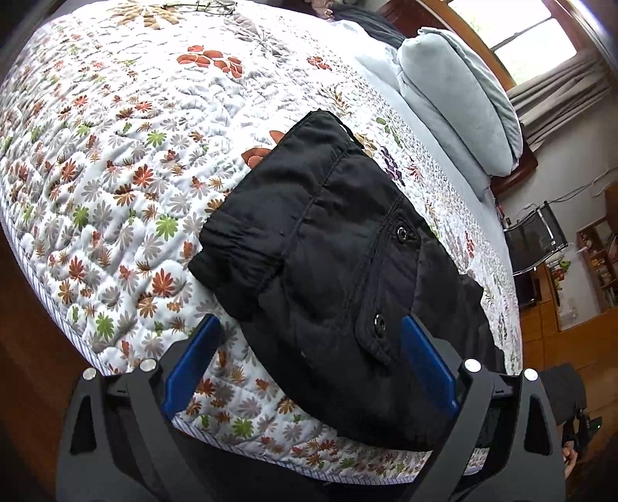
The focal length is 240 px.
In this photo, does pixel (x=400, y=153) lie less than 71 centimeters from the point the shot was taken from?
Yes.
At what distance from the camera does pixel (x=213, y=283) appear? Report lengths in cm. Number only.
11.0
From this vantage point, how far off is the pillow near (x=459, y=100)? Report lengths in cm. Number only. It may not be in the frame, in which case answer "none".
64.0
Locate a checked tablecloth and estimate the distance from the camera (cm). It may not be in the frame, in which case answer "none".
none
